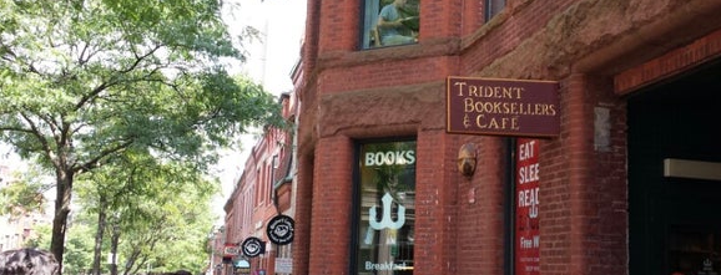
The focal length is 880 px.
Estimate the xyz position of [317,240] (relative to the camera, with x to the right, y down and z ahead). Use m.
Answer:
(-0.55, 1.32, 11.26)

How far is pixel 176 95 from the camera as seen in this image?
20.4 m

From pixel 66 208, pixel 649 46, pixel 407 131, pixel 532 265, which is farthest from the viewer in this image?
pixel 66 208

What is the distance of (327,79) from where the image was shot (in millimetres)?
11514

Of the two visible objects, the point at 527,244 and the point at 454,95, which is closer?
the point at 454,95

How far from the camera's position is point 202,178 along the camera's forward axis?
84.7 feet

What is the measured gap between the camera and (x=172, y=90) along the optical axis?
20776 millimetres

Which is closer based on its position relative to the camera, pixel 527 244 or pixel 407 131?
pixel 527 244

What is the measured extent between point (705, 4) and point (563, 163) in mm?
2149

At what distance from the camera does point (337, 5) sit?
11.6 metres

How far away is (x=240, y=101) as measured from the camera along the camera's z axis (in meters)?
19.7

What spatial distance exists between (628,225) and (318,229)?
16.5ft

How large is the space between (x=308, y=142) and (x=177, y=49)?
24.0ft

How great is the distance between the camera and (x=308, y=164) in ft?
45.2

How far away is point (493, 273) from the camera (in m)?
8.96

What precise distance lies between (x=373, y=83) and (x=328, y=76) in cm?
79

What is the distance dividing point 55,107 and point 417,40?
9.15m

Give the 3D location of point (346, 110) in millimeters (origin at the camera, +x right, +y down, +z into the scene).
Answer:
(-180, -346, 11113)

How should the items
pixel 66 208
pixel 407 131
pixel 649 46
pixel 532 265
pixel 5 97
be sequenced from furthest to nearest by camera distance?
pixel 66 208, pixel 5 97, pixel 407 131, pixel 532 265, pixel 649 46

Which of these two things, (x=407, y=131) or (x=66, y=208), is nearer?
(x=407, y=131)

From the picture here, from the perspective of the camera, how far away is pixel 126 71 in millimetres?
19790

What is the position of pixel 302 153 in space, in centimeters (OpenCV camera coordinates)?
(-90, 25, 1377)

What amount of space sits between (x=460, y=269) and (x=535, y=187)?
5.74 feet
